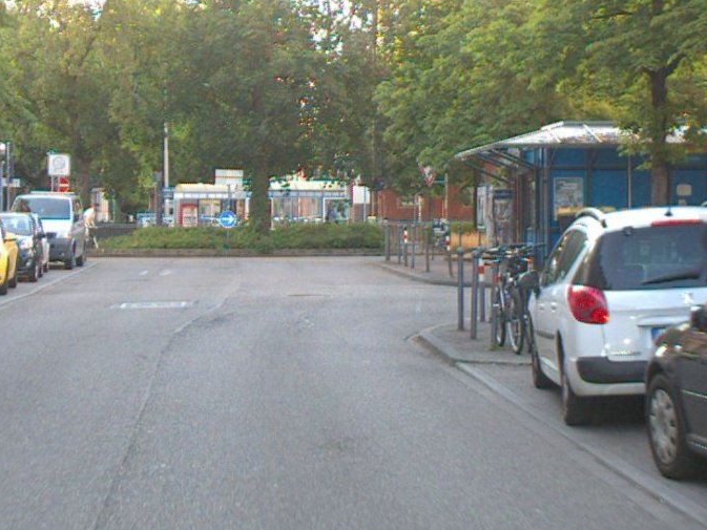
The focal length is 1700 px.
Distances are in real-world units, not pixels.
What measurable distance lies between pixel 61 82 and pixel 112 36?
10.2ft

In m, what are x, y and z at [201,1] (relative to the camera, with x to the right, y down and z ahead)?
(-5.87, -9.69, 65.02)

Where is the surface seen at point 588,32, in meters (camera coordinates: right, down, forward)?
(4.55, -4.31, 32.95)

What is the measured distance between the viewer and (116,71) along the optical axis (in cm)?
6128

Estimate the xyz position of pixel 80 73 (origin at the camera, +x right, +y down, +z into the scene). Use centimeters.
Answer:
(-976, -649, 6008)

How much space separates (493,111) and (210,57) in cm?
2077

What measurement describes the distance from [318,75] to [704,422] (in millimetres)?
50754

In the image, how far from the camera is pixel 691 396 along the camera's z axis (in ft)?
31.6

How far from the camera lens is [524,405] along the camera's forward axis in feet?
46.1

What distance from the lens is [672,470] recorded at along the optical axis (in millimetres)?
10104

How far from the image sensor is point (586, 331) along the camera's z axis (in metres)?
12.1

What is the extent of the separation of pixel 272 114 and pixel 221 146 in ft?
14.4

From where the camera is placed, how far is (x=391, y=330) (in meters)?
22.4

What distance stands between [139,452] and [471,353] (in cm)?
786

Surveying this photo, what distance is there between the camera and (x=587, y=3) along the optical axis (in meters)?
33.2

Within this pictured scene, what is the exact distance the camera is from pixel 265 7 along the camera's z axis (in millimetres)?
60088

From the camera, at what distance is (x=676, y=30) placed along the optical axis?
31509 mm
